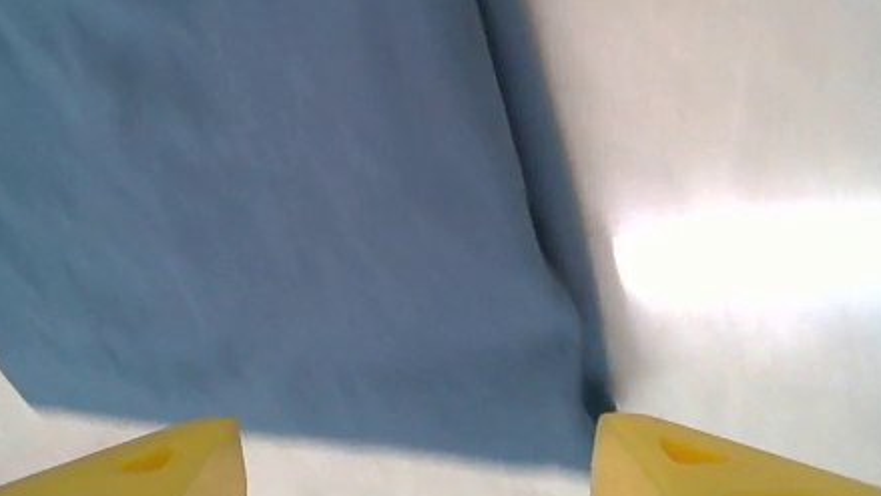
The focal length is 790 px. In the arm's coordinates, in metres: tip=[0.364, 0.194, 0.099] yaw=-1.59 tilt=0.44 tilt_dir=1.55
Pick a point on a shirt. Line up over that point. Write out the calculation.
Shirt: at (191, 57)
Where the gripper would land: (591, 159)
Offset right in the image ~ -0.098 m
Offset up in the image ~ 0.011 m
Image right, in the arm's axes = (cos(yaw), sin(yaw)) = (cos(-1.59), sin(-1.59)) = (-0.019, -1.000)
Image up, in the arm's axes = (-sin(yaw), cos(yaw)) = (1.000, -0.019)
Move = offset right * image right + offset up * image up = -0.098 * (-0.019, -1.000) + 0.011 * (1.000, -0.019) = (0.013, 0.098) m
Goal = tip + move = (0.364, 0.194) + (0.013, 0.098) = (0.377, 0.292) m
Length of the move = sqrt(0.013**2 + 0.098**2) = 0.099 m
Lined up already (within 0.02 m)? 0.099 >= 0.02, so no
